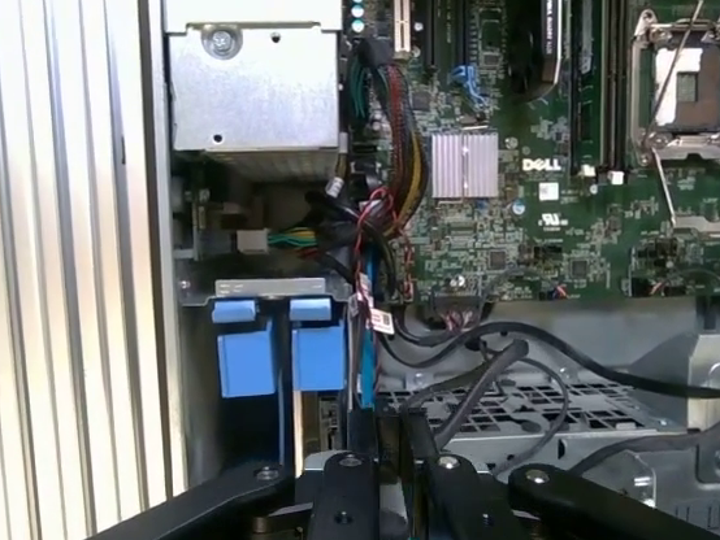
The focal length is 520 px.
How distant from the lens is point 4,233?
342mm

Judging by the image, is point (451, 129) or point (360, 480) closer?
point (360, 480)

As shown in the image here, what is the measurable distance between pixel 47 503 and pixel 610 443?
375mm

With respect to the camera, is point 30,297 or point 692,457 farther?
point 30,297

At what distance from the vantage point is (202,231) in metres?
0.220

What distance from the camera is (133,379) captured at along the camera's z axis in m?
0.358

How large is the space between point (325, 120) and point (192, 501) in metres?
0.144

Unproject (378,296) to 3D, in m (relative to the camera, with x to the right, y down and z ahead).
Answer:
(0.011, 0.016, 0.303)

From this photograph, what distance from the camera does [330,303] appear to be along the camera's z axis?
0.211 metres

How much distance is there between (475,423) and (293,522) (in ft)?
0.727

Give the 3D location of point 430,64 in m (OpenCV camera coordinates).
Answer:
(0.046, -0.133, 0.334)

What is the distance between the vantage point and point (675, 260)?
364mm

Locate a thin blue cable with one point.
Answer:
(368, 369)

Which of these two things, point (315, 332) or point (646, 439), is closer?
point (315, 332)

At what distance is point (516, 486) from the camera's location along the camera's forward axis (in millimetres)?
101

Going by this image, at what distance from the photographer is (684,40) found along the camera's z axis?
0.350 meters

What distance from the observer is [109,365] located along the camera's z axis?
356 mm

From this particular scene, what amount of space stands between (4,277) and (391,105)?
286mm
